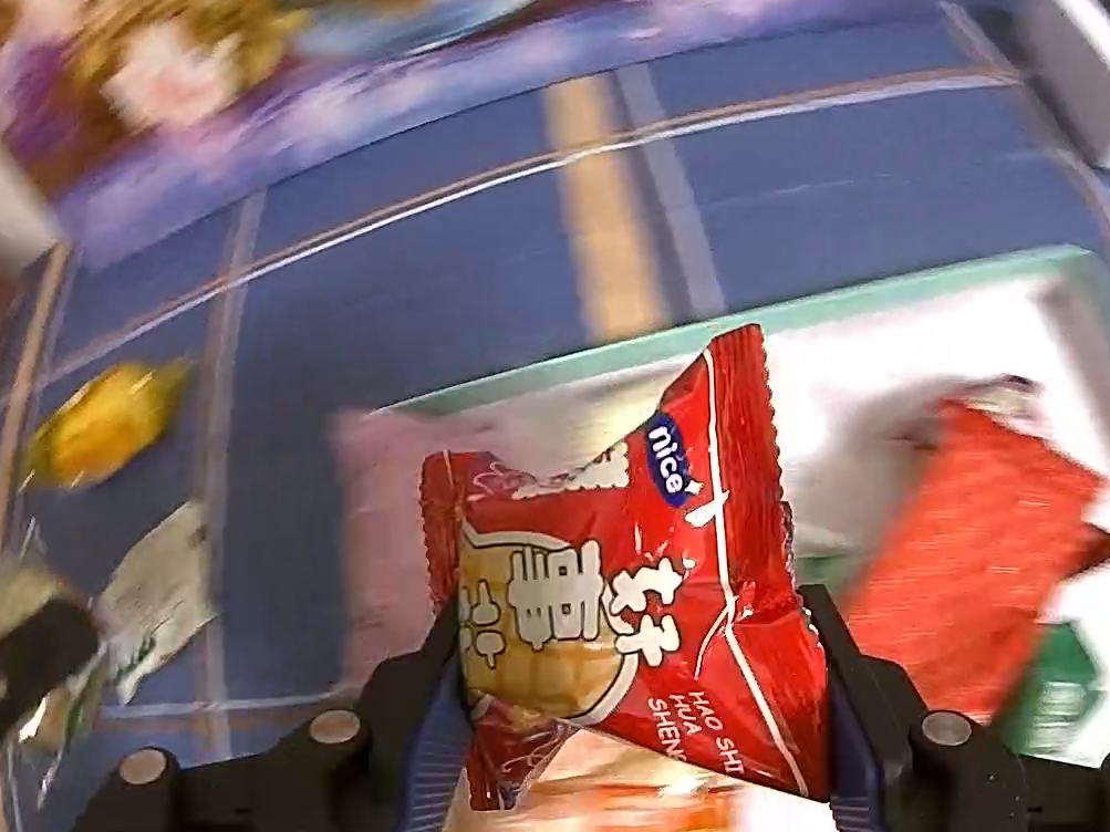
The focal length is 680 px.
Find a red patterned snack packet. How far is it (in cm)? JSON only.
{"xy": [622, 593], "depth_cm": 8.6}
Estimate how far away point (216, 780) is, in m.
0.064
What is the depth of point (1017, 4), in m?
0.316
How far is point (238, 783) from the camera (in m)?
0.065
